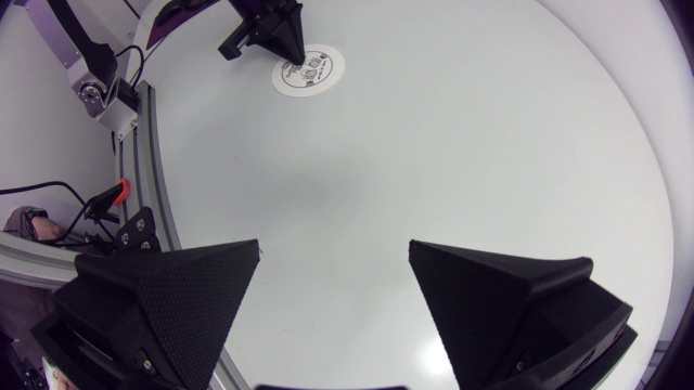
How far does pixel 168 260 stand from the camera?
0.185 feet

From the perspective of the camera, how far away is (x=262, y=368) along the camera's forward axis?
0.201 m

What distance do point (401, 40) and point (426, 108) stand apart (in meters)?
0.126

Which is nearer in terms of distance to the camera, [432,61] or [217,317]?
[217,317]

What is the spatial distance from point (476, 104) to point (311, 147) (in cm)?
20.9

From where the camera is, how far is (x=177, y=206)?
27.4 centimetres

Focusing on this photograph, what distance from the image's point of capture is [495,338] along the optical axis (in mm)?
48

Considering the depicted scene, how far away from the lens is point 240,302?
3.50 inches

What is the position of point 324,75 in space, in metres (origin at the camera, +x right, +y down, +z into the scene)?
(-0.017, -0.140, 0.301)

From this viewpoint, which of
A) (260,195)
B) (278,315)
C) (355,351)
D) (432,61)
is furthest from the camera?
(432,61)

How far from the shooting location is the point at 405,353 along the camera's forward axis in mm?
192

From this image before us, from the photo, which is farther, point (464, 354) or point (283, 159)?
point (283, 159)

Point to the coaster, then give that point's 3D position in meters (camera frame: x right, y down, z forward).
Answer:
[307, 70], at (-0.041, -0.150, 0.307)

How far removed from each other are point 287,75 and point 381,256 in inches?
10.10

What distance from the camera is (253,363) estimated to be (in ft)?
0.669

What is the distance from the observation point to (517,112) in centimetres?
25.1

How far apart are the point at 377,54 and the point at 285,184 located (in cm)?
21.2

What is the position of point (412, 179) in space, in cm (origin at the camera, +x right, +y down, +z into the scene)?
(7.6, -0.3, 24.5)
